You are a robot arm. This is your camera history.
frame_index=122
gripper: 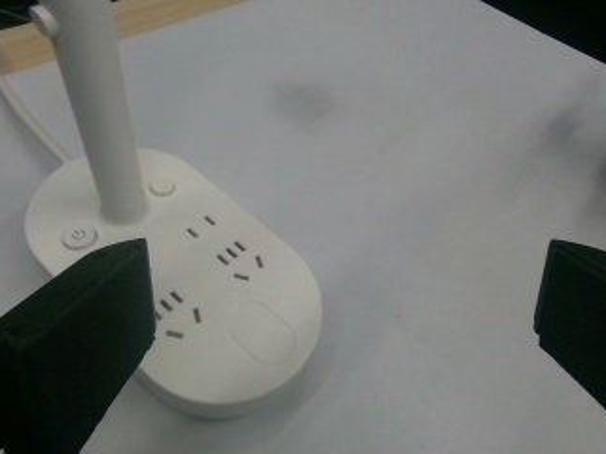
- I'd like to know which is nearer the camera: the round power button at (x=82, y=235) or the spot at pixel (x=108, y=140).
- The spot at pixel (x=108, y=140).
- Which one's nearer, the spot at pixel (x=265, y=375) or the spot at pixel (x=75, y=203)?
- The spot at pixel (x=265, y=375).
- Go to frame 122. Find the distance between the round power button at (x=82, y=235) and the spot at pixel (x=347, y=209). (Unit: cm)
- 17.0 centimetres.
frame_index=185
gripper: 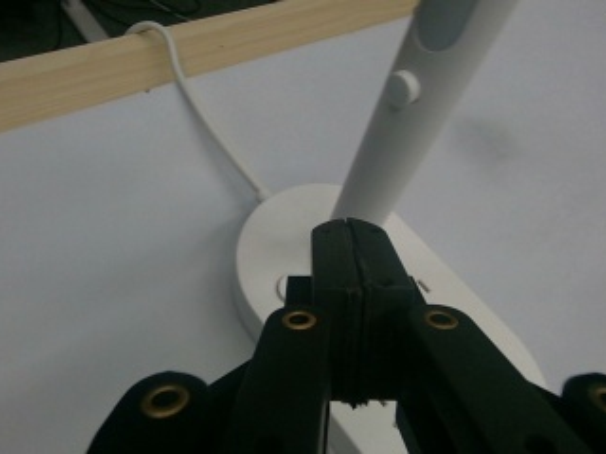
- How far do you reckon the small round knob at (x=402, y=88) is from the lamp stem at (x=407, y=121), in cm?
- 1.2 centimetres.
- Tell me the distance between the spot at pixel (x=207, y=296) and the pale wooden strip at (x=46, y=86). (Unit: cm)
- 22.0 centimetres.
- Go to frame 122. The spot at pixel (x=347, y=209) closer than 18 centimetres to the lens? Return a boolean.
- False
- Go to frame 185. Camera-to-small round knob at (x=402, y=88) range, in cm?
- 10.9 centimetres.
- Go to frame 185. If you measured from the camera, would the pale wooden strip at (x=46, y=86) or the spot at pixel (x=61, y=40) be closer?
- The pale wooden strip at (x=46, y=86).
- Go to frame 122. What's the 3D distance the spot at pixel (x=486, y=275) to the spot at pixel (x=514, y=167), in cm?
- 13.0 centimetres.
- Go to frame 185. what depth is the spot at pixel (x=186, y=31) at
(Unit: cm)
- 36.9 centimetres.
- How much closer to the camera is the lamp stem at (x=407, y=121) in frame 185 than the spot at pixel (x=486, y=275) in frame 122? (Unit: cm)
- 16.6 centimetres.
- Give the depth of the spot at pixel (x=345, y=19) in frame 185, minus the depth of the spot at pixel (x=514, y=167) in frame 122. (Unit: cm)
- 6.3 centimetres.
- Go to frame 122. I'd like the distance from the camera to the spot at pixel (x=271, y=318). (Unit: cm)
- 20.5 centimetres.
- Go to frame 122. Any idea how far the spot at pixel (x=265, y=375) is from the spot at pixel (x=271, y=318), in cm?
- 2.8 centimetres.
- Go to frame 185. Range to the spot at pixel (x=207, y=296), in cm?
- 21.7 centimetres.
